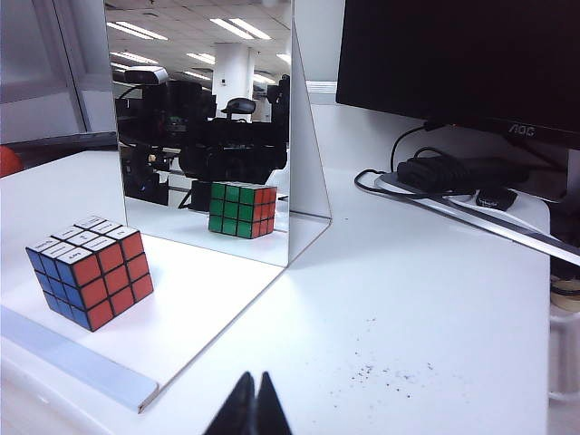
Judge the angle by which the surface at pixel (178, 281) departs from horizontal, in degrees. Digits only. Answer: 0
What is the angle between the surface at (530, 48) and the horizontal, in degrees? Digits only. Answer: 89
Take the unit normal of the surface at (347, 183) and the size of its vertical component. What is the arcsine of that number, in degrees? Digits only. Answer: 90
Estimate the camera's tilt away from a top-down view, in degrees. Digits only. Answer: 64
